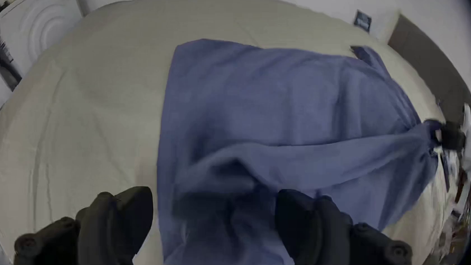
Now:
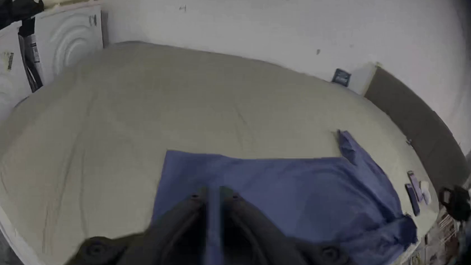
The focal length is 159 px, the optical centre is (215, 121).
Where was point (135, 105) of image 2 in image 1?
[109, 67]
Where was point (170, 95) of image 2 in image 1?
[158, 42]
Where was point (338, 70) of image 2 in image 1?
[358, 13]
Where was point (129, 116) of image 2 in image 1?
[99, 84]
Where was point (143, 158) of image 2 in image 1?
[117, 150]
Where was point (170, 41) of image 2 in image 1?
out of view
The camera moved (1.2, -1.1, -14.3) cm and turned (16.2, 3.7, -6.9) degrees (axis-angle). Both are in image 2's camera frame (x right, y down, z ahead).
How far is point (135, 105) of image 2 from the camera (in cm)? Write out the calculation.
In image 1: (109, 67)
Lens distortion: too large to triangulate
Estimated depth ~ 39.0 cm
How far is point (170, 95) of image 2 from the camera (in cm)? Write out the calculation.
In image 1: (158, 42)
Lens distortion: too large to triangulate
Estimated depth ~ 45.2 cm
